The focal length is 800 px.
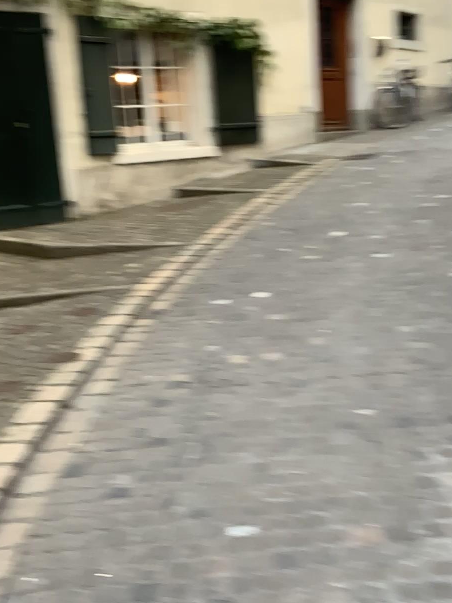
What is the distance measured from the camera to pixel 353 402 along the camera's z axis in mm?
3478

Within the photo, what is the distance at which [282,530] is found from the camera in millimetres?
2526

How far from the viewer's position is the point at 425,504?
259 cm

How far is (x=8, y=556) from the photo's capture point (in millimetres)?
2530

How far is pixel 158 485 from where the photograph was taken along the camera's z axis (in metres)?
2.93

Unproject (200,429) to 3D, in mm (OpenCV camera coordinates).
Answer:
(-110, 539, 3389)

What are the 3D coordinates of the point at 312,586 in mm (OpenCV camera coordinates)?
(240, 790, 2221)

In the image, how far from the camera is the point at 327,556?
236 cm

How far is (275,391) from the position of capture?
371cm

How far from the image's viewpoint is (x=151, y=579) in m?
2.34

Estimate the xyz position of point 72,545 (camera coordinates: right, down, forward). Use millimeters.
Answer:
(-494, 785, 2572)

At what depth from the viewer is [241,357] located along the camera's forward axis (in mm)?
4209
